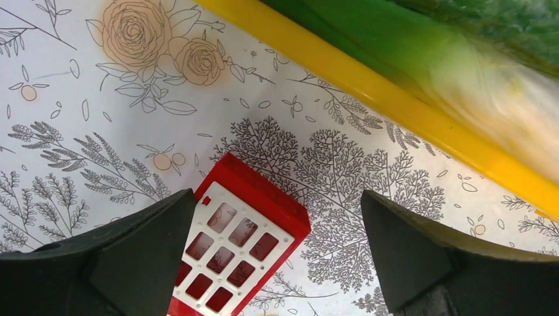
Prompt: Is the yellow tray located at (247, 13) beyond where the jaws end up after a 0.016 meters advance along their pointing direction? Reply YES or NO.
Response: YES

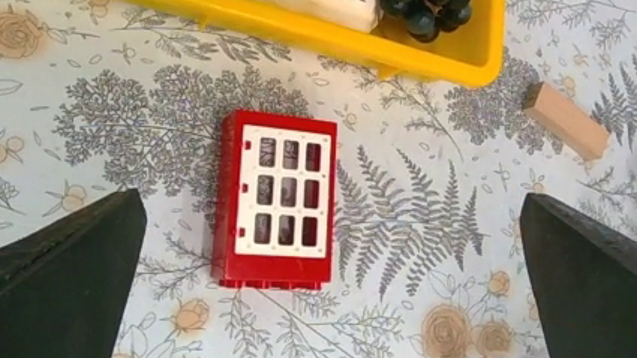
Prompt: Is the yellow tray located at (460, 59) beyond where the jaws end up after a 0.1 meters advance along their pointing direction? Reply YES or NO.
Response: YES

